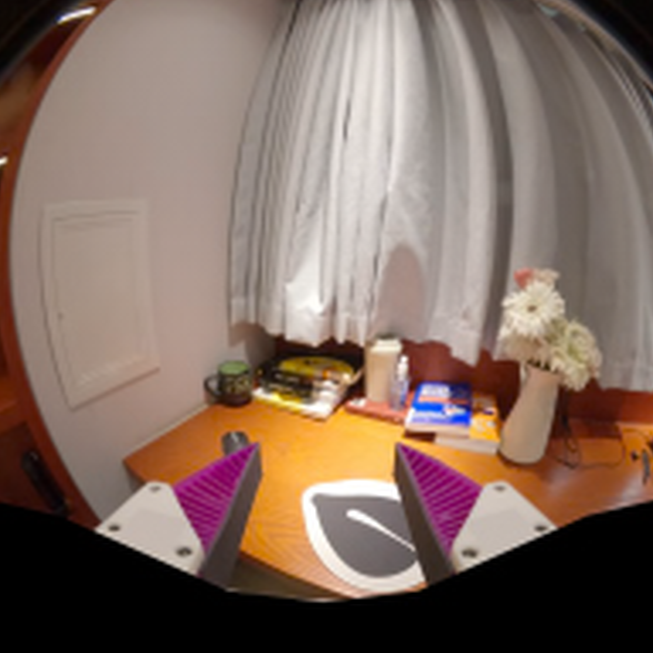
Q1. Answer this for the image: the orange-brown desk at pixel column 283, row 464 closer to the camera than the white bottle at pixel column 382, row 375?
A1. Yes.

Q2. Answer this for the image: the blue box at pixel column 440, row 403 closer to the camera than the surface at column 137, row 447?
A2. No.

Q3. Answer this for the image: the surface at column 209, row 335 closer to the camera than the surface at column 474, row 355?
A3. No.

